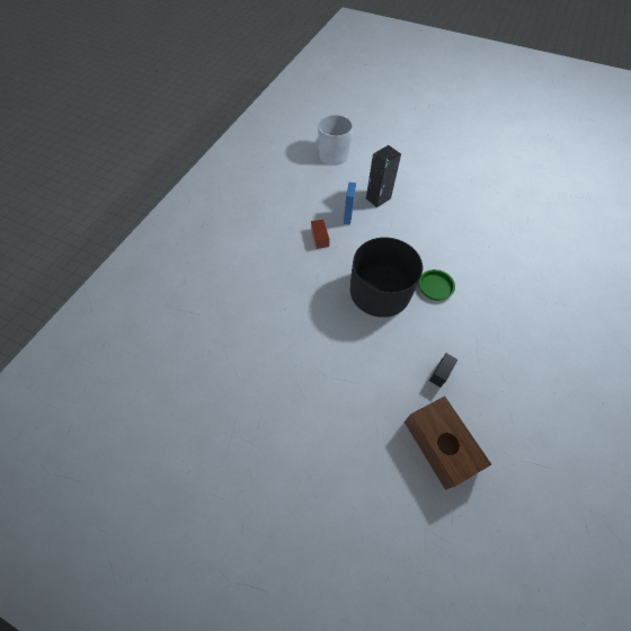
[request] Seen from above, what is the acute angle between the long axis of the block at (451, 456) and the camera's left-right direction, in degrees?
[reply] 63
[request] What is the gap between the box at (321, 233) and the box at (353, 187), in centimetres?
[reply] 4.0
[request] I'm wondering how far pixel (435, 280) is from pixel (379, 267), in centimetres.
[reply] 10.3
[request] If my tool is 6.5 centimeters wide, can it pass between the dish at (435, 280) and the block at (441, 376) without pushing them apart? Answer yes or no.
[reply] yes
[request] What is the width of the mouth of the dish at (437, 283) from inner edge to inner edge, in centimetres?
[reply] 5.6
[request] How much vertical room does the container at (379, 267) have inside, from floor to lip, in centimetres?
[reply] 7.2
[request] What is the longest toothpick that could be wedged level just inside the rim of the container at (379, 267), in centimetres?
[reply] 10.8
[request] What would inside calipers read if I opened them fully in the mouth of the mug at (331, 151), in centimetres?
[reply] 6.8
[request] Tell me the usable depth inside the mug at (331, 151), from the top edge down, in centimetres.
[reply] 6.8
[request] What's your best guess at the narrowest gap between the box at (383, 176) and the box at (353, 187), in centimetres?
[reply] 4.4
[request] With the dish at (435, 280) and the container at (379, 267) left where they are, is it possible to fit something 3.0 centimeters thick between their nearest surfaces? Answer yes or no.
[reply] no
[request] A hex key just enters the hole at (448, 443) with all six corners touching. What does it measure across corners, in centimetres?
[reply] 2.9
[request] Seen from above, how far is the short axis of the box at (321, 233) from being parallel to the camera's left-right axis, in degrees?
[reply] 13
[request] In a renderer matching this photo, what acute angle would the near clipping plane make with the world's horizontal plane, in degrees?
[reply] 30
